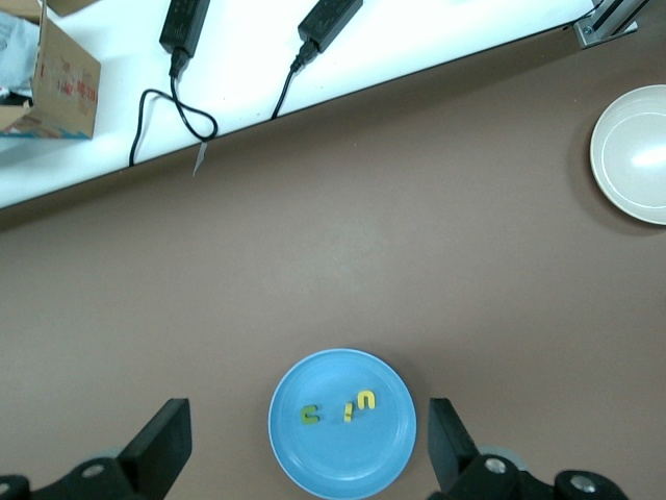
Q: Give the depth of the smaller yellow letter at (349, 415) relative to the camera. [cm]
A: I'd say 54.7 cm.
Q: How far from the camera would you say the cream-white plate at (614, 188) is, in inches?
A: About 22.0 in from the camera.
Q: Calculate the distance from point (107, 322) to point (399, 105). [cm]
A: Straight line: 53.7 cm.
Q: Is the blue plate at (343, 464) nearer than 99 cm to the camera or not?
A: Yes
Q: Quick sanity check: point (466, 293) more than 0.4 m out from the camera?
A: Yes
